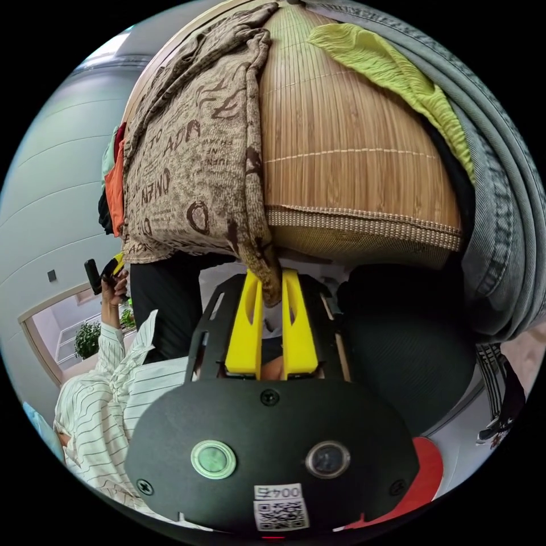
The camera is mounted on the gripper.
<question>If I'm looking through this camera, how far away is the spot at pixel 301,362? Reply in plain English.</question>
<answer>The distance from the camera to the spot at pixel 301,362 is 6.1 cm.</answer>
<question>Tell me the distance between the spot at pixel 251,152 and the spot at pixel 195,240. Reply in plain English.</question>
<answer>The spot at pixel 195,240 lies at a distance from the spot at pixel 251,152 of about 11.7 cm.</answer>
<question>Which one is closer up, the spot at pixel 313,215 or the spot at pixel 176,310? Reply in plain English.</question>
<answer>Comparing the spot at pixel 313,215 and the spot at pixel 176,310, the smaller distance from the camera belongs to the spot at pixel 313,215.</answer>
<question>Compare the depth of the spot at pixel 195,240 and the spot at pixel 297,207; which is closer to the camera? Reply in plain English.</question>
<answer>Between the spot at pixel 297,207 and the spot at pixel 195,240, the nearer to the camera turns out to be the spot at pixel 297,207.</answer>
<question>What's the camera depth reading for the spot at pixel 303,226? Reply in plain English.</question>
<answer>The distance between the camera and the spot at pixel 303,226 comes out to 8.8 cm.</answer>
